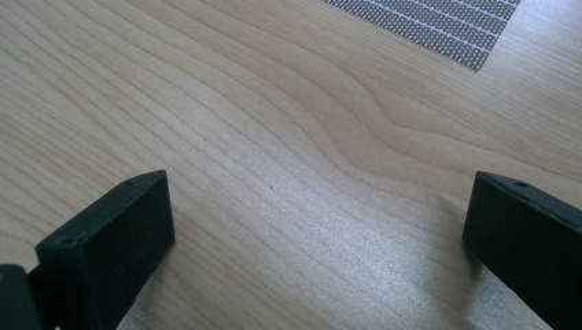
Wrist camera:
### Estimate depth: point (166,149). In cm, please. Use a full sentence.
Along the camera's viewing axis, point (166,149) is 11.0 cm out.

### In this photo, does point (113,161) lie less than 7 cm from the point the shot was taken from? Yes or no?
no

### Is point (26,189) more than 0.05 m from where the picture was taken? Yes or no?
yes

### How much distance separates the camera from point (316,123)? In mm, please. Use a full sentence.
From the lens, point (316,123) is about 115 mm away.

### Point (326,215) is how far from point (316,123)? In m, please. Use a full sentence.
As the crow flies, point (316,123) to point (326,215) is 0.036 m.

